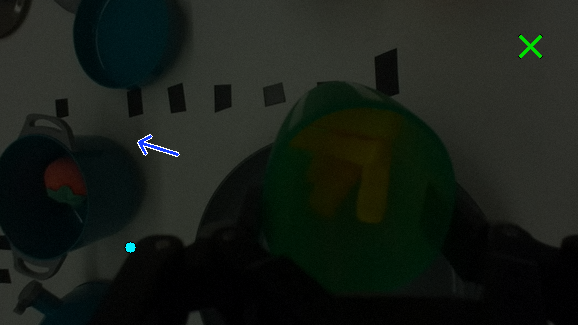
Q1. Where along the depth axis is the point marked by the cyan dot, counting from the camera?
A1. 41.7 cm.

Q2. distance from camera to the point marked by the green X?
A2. 29.7 cm.

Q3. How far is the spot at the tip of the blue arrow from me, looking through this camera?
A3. 40.2 cm.

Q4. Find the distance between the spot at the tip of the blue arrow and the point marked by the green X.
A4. 35.1 cm.

